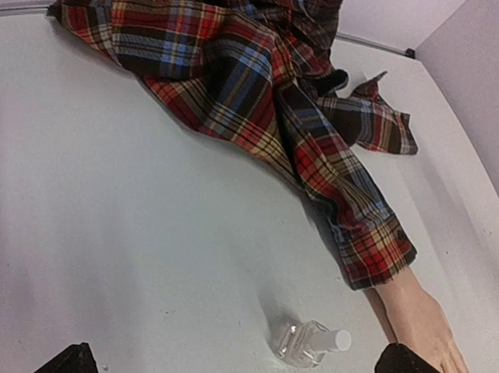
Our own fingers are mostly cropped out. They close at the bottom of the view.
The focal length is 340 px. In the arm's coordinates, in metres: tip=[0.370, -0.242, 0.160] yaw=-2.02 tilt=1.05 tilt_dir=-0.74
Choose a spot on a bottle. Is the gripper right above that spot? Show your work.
Bottle: at (305, 342)
Going straight down, the gripper lands at: (145, 367)
Gap right in the image: about 0.115 m
Gap up in the image: about 0.022 m
Image right, in the arm's axes = (cos(yaw), sin(yaw)) = (cos(-2.02), sin(-2.02)) = (-0.434, -0.901)
Image up, in the arm's axes = (-sin(yaw), cos(yaw)) = (0.901, -0.434)
Move = gap right * image right + gap up * image up = 0.115 * (-0.434, -0.901) + 0.022 * (0.901, -0.434) = (-0.030, -0.113) m
Goal = tip + move = (0.370, -0.242) + (-0.030, -0.113) = (0.340, -0.355) m
Length of the move = sqrt((-0.030)^2 + (-0.113)^2) = 0.117 m
Lined up (within 0.02 m)? 0.117 >= 0.02, so no
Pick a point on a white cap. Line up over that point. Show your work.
White cap: at (336, 340)
Going straight down, the gripper lands at: (145, 367)
Gap right in the image: about 0.115 m
Gap up in the image: about 0.019 m
Image right, in the arm's axes = (cos(yaw), sin(yaw)) = (cos(-2.02), sin(-2.02)) = (-0.434, -0.901)
Image up, in the arm's axes = (-sin(yaw), cos(yaw)) = (0.901, -0.434)
Move = gap right * image right + gap up * image up = 0.115 * (-0.434, -0.901) + 0.019 * (0.901, -0.434) = (-0.033, -0.112) m
Goal = tip + move = (0.370, -0.242) + (-0.033, -0.112) = (0.337, -0.354) m
Length of the move = sqrt((-0.033)^2 + (-0.112)^2) = 0.117 m
Lined up already (within 0.02 m)? 0.117 >= 0.02, so no
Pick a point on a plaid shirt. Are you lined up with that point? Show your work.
Plaid shirt: at (227, 38)
Going straight down, the gripper lands at: (145, 367)
Gap right in the image: about 0.022 m
Gap up in the image: about 0.274 m
Image right, in the arm's axes = (cos(yaw), sin(yaw)) = (cos(-2.02), sin(-2.02)) = (-0.434, -0.901)
Image up, in the arm's axes = (-sin(yaw), cos(yaw)) = (0.901, -0.434)
Move = gap right * image right + gap up * image up = 0.022 * (-0.434, -0.901) + 0.274 * (0.901, -0.434) = (0.237, -0.139) m
Goal = tip + move = (0.370, -0.242) + (0.237, -0.139) = (0.607, -0.381) m
Length of the move = sqrt(0.237^2 + (-0.139)^2) = 0.275 m
Lined up (within 0.02 m)? 0.275 >= 0.02, so no
